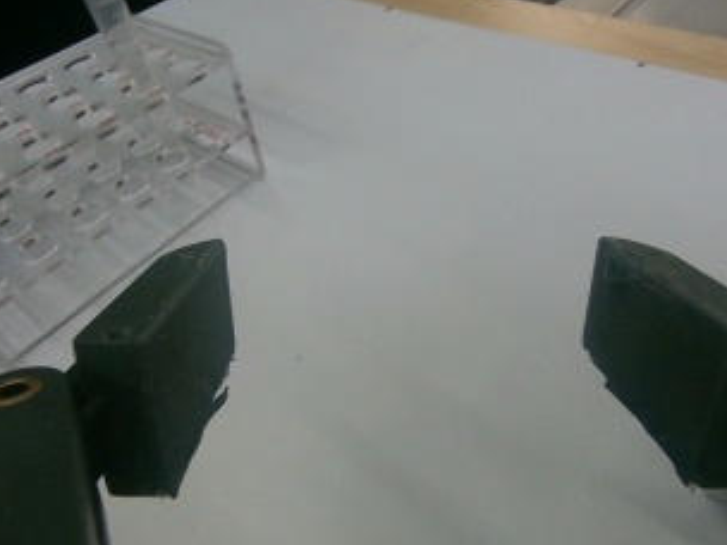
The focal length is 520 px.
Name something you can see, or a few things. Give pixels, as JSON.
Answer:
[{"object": "clear rack", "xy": [46, 170]}, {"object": "tube", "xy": [108, 8]}]

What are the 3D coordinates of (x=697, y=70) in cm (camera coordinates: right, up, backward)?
(22.7, 13.7, -34.8)

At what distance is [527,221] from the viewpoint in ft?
0.80

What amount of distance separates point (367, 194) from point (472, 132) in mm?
77

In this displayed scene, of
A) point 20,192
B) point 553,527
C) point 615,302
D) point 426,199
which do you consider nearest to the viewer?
point 615,302

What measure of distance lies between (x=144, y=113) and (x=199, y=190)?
0.218 feet

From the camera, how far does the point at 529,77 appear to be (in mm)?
328

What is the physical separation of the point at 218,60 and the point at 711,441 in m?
0.23

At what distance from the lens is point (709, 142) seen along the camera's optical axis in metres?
0.27

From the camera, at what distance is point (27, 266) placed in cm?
21.7

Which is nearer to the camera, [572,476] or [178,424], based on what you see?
[178,424]

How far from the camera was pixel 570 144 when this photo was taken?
0.915 ft

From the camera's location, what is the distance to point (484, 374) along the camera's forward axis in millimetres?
195

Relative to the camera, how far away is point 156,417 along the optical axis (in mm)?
71

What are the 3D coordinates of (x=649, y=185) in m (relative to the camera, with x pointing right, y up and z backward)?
(0.140, 0.043, -0.252)

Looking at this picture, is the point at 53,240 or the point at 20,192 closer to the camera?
the point at 20,192

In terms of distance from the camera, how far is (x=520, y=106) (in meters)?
0.31

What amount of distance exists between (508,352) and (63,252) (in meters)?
0.19
